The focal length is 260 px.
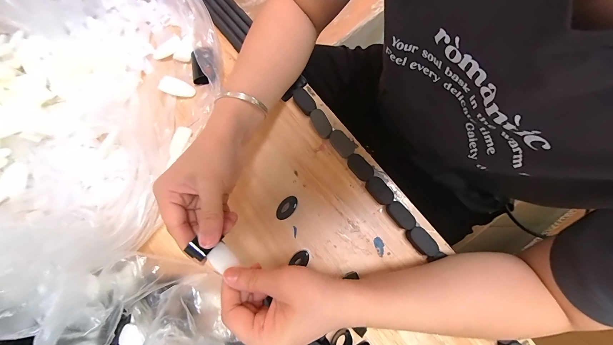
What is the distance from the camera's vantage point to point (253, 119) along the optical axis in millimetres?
270

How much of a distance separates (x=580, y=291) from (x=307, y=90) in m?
0.336

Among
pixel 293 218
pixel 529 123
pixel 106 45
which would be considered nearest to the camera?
pixel 529 123

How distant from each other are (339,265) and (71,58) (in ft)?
1.504

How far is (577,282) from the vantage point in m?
0.206

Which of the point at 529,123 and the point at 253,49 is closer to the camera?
the point at 529,123

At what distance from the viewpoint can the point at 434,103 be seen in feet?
0.965

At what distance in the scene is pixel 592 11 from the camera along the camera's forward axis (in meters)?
0.132

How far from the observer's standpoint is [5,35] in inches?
14.41

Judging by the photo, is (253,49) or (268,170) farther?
(268,170)

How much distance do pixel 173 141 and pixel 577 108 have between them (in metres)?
0.387

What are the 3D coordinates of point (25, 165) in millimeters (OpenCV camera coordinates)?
(-363, -9, 334)

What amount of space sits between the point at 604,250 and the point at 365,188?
8.01 inches

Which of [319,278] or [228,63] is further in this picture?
[228,63]

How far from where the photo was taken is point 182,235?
0.741 ft

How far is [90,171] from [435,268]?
42.8cm

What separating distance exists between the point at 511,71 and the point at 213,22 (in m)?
0.362

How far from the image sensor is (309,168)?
33.7 centimetres

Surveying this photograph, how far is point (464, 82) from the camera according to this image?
0.778 feet

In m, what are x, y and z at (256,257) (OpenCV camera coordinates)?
(-0.062, 0.106, 0.320)

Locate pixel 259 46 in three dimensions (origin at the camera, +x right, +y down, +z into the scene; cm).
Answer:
(-5.5, -14.6, 29.8)

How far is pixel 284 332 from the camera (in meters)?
0.191

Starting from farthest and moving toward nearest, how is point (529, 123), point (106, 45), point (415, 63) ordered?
1. point (106, 45)
2. point (415, 63)
3. point (529, 123)
